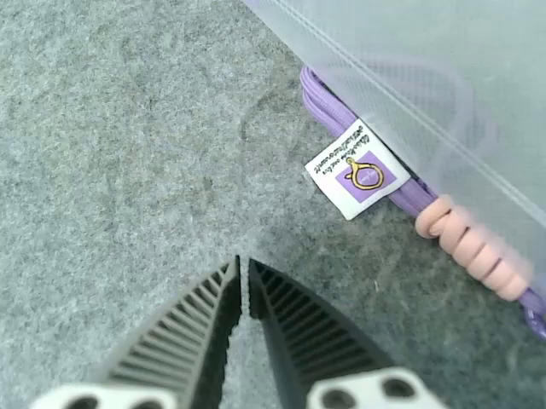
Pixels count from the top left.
Query: How far is the surface at (456,233) from where the picture was taken?
Result: Roughly 13.6 cm from the viewpoint.
Query: please estimate depth for the surface at (7,396)
Result: Close to 16.5 cm.
Query: Could you estimate how far the surface at (258,329) is from the camera?
Result: The surface at (258,329) sits about 14.9 cm away.
Query: What's the distance from my viewpoint to the surface at (161,20)?
Result: About 19.6 cm from the camera.
Query: Estimate the distance that separates the surface at (258,329) and the surface at (456,233).
Result: Estimated: 8.1 cm.
Query: Checking: how far is the surface at (506,269) from my camera right now?
Result: Somewhere near 13.1 cm.
